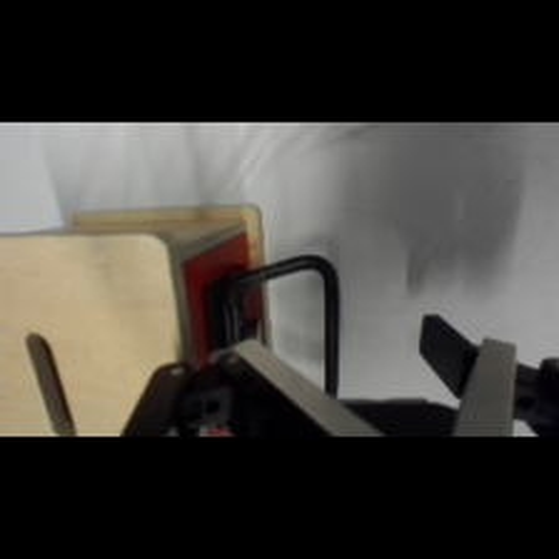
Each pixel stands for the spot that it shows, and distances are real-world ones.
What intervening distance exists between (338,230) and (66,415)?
0.617 ft

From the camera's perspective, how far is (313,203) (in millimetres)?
192

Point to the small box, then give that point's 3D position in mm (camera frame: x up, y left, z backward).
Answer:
(93, 313), at (-12, 77, -124)

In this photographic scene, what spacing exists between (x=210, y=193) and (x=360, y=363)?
0.160m

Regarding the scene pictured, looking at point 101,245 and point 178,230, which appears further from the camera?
point 178,230

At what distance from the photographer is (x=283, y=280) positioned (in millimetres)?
214

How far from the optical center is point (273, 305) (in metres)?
0.222

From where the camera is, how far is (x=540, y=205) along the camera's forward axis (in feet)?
0.529

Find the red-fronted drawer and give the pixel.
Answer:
(213, 280)

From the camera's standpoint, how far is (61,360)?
0.454 ft

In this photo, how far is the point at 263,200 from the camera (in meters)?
0.200

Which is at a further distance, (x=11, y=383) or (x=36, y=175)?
(x=36, y=175)

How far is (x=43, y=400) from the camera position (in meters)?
0.152

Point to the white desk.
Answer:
[413,188]

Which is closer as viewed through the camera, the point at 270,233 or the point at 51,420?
the point at 51,420

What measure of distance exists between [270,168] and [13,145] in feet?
0.697

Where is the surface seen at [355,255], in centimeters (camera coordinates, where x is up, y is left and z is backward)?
(1.8, -4.8, -19.5)

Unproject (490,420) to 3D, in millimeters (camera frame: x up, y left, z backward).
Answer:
(-32, -49, -71)

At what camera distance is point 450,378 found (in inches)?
4.62

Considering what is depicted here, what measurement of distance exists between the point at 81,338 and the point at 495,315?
0.733 feet
